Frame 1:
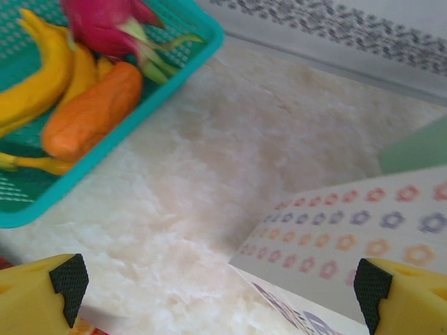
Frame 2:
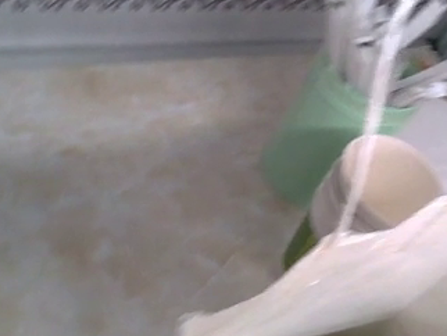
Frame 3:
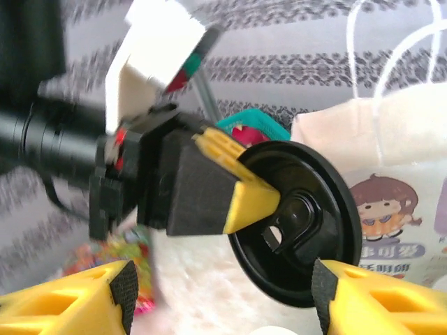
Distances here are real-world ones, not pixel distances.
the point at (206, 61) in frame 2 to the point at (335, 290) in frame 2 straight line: 0.433 m
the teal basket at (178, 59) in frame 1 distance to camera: 0.437 m
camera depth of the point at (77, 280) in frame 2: 0.447 m
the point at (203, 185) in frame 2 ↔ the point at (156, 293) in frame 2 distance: 0.129 m
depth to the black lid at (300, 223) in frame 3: 0.162 m
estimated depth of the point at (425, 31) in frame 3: 0.413 m
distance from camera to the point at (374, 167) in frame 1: 0.492 m
